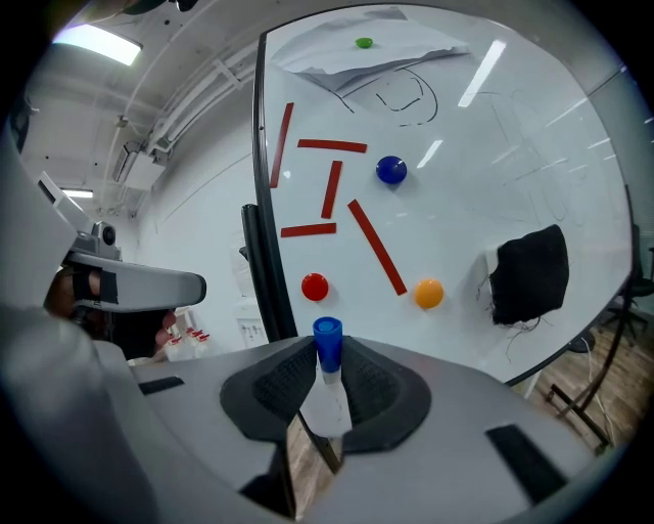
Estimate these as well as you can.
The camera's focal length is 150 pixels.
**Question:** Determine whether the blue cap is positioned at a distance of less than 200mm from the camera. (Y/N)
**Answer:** Y

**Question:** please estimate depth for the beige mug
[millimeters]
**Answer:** not found

